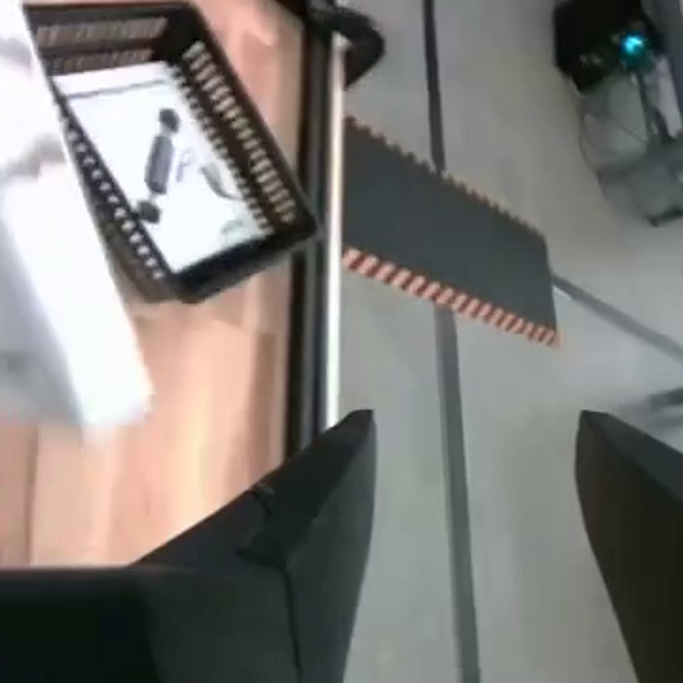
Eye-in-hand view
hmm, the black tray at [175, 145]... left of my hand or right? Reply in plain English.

For alignment with the black tray at [175, 145], the direction of travel is left.

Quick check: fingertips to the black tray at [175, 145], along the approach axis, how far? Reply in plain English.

The approach-axis offset between the TCP and the black tray at [175, 145] is 271 millimetres.

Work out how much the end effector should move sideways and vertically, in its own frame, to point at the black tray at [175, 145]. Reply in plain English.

To center the black tray at [175, 145] on the tool axis, the gripper moves 156 millimetres to the left and 34 millimetres up.

